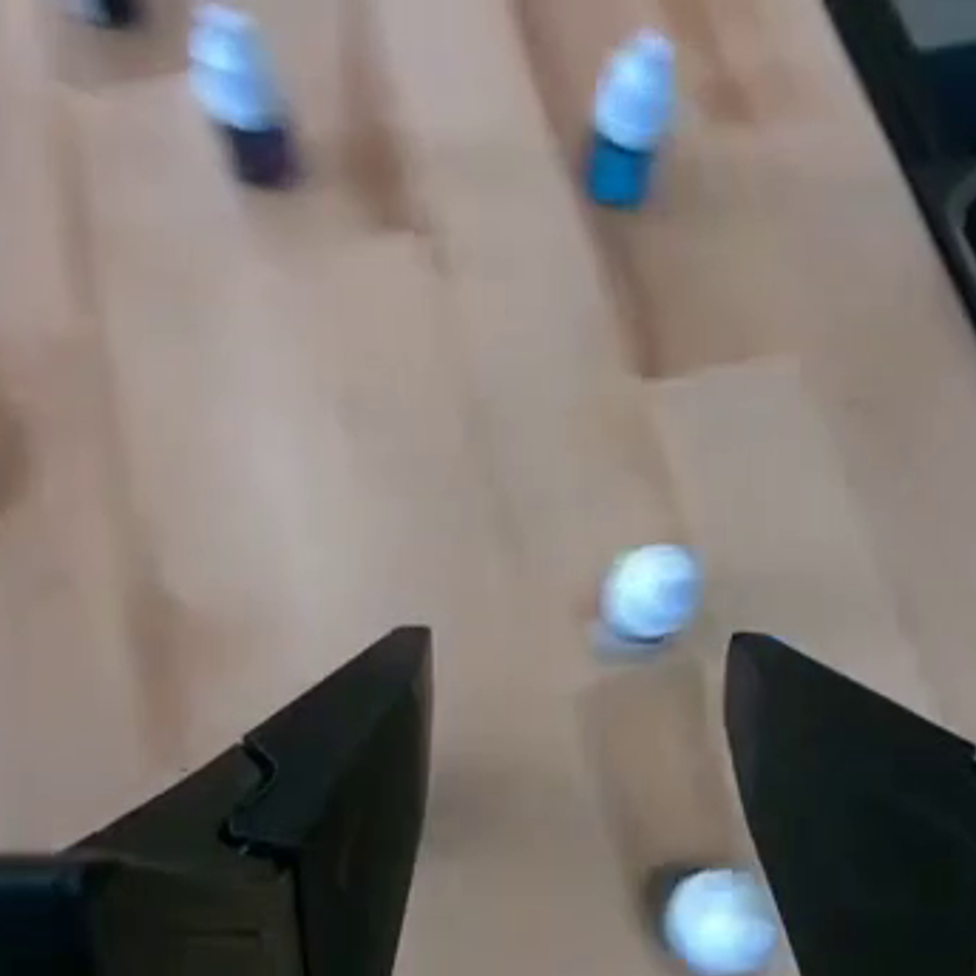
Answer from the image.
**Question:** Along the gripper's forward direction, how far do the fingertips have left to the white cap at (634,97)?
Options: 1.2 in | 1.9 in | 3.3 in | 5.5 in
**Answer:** 5.5 in

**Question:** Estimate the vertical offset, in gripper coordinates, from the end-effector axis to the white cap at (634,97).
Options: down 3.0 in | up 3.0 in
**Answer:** up 3.0 in

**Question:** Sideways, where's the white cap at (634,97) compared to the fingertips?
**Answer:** Right 0.7 in.

